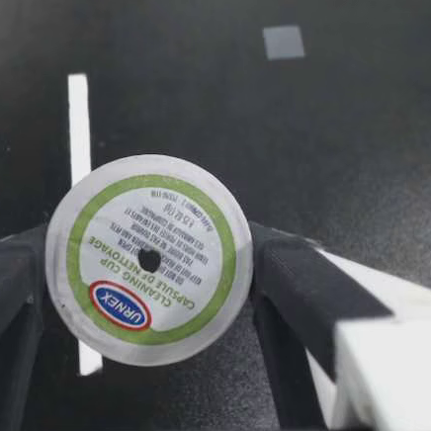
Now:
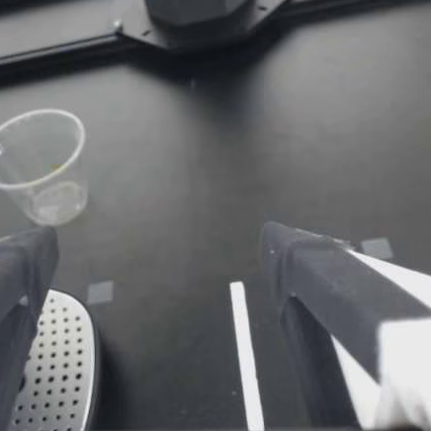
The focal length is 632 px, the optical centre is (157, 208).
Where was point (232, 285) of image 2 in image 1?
[72, 78]
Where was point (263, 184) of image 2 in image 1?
out of view
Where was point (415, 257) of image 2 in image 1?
[339, 59]
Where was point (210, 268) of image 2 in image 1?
[39, 48]
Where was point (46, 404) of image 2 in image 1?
out of view
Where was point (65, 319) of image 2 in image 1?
out of view
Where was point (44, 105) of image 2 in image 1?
out of view
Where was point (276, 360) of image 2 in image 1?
hidden
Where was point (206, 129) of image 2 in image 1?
out of view
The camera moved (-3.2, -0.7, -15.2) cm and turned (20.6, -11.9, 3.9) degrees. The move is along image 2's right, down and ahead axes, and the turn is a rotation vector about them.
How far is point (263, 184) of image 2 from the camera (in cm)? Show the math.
Same point in image 1: out of view, so can't triangulate
Estimated depth ~ 50.8 cm
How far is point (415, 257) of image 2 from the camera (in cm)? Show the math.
Same point in image 1: (339, 59)
Lens distortion: small
Corrected for the turn = (339, 59) rotated by (-20.6, 11.9, -3.9) degrees = (484, 270)
Parallax in x = 484 - 415 = 69 px
Pixels from centre = 484 - 157 = 327 px
Depth = (focal length * move right - pixels from centre * move ahead) / parallax = (632 * (-3.2) - 327 * (-15.2)) / 69 = (-2022.4 - (-4970.4)) / 69 = 2948 / 69 = 42.7 cm
